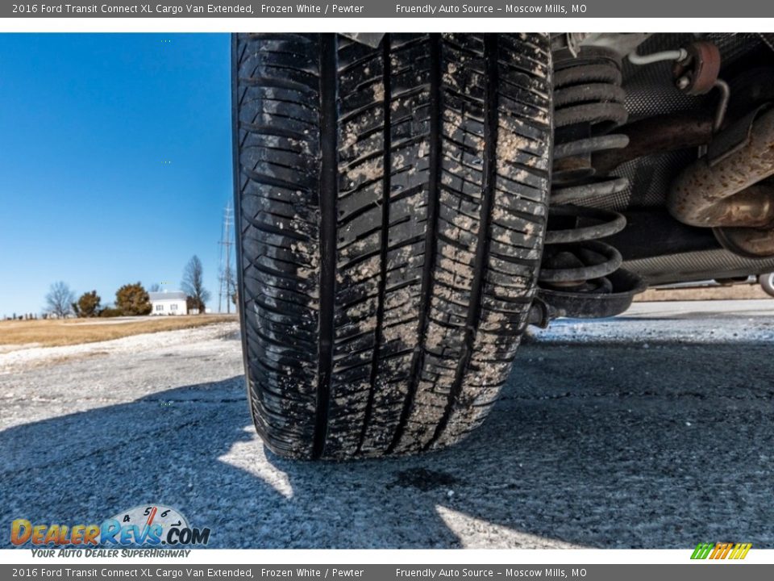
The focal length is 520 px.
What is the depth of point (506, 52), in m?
0.382
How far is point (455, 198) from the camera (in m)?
0.383
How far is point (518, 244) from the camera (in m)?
0.405
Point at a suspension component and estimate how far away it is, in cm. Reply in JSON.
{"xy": [578, 190], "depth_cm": 51.1}
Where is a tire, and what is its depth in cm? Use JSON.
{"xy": [390, 240], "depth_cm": 38.5}
